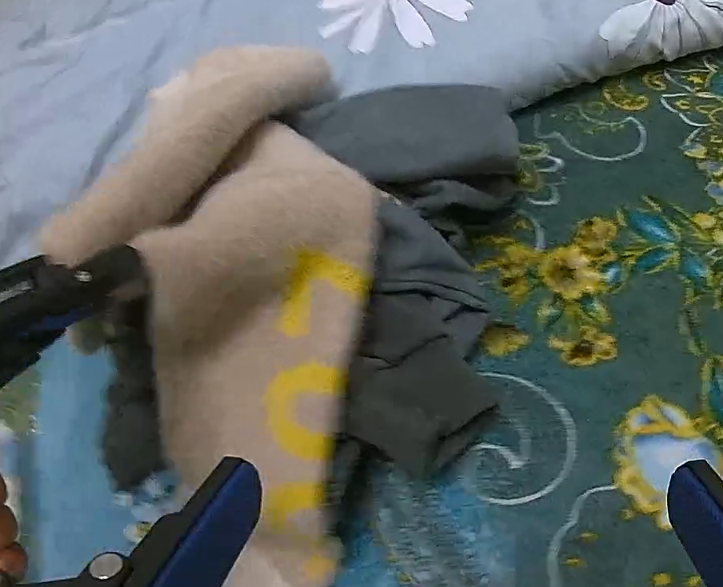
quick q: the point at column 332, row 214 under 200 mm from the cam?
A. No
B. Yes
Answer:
A.
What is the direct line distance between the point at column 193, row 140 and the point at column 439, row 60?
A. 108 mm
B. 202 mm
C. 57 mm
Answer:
B.
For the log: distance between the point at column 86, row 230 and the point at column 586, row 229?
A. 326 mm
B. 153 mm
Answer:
A.
